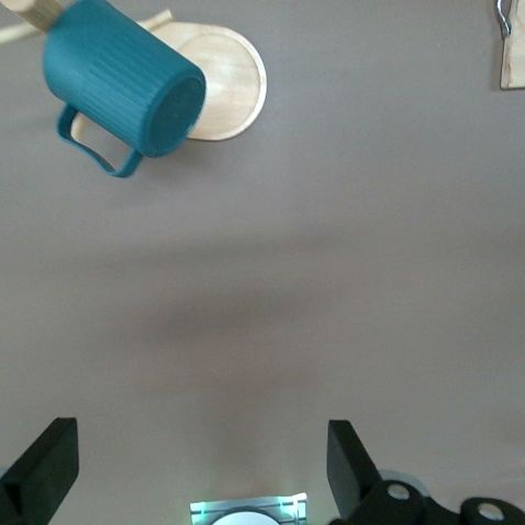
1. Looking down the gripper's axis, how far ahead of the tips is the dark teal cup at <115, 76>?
~14 cm
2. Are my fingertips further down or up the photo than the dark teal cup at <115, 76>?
down
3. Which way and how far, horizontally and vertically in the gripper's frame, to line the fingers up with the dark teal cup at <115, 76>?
left 7 cm / up 18 cm
